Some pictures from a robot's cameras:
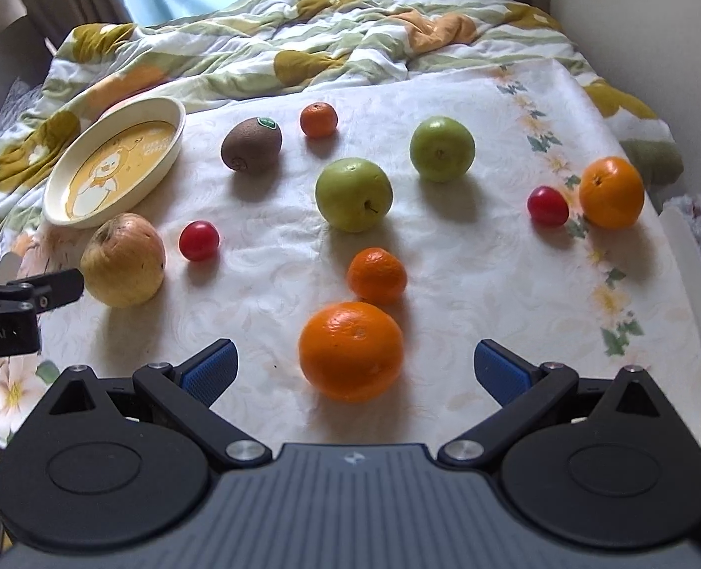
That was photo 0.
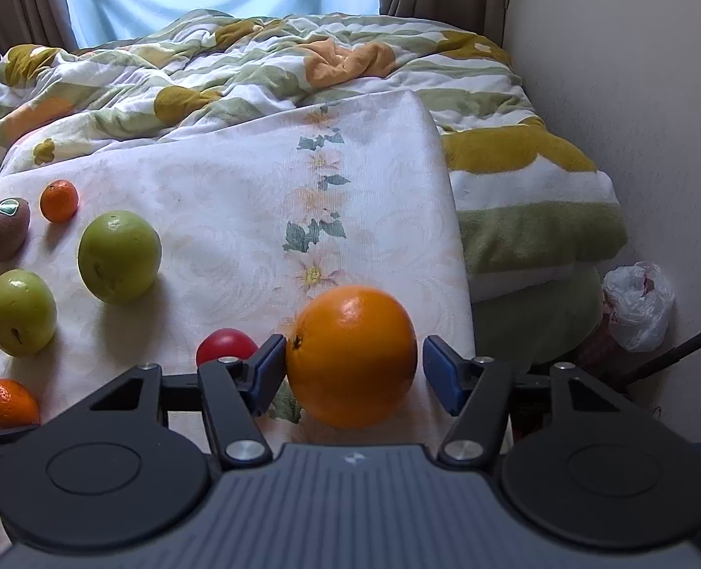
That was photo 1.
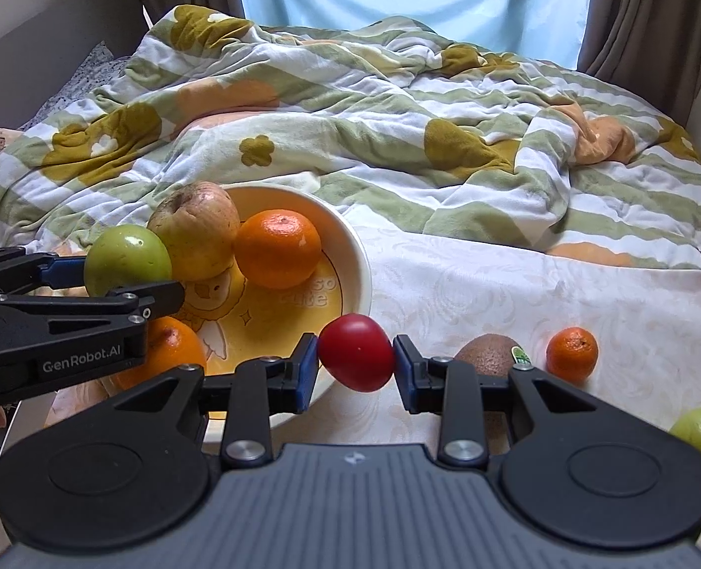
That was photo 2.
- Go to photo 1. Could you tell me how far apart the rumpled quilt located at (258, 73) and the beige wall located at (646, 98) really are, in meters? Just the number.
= 0.723
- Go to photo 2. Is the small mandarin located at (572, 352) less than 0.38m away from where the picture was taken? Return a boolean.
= true
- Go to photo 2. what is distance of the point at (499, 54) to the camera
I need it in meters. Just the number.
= 0.868
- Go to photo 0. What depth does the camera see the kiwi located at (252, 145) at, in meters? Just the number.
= 0.285
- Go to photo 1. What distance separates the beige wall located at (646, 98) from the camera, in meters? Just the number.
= 0.435
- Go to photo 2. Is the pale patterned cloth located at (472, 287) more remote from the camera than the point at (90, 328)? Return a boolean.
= true
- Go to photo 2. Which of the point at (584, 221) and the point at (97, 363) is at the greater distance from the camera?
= point at (584, 221)
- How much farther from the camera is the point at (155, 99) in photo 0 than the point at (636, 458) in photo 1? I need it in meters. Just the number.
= 0.308
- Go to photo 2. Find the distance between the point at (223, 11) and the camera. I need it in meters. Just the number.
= 1.022
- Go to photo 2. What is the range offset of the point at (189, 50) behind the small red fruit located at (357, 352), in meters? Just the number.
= 0.618
